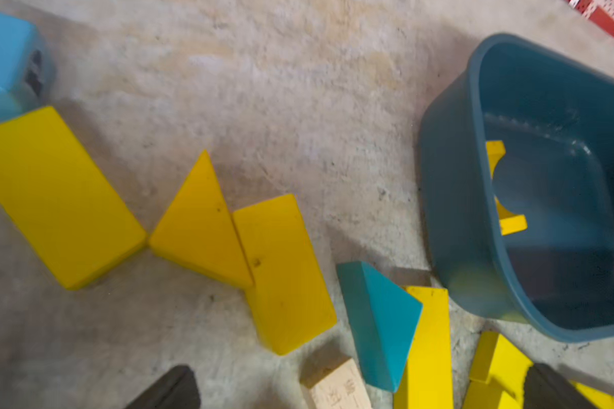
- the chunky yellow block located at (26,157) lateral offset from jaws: left: 12 centimetres
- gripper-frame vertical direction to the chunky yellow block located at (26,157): up
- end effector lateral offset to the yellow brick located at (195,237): left: 6 centimetres
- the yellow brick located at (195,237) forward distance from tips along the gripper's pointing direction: 5 centimetres
